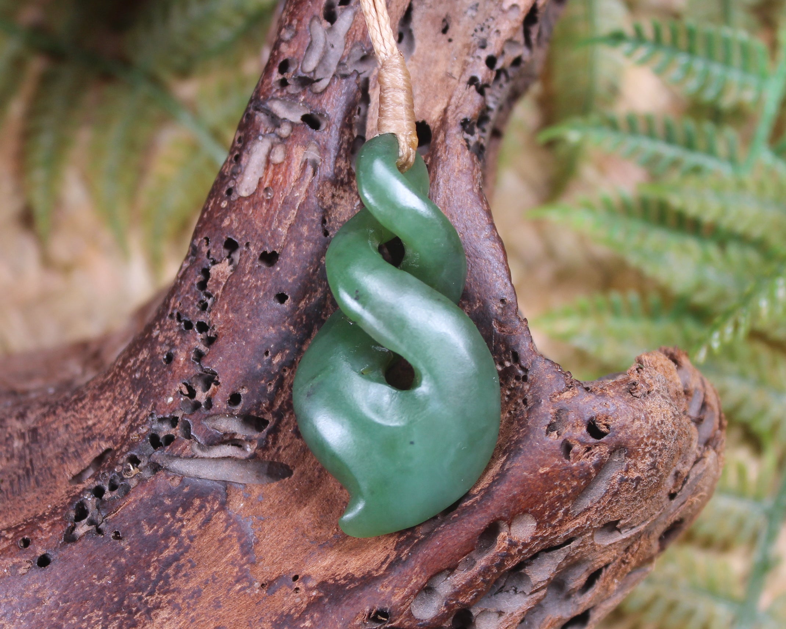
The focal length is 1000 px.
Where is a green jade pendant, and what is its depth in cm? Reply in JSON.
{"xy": [384, 329], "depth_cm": 12.2}
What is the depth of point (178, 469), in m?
0.133
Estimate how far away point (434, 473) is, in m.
0.123
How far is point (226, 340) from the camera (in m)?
0.136
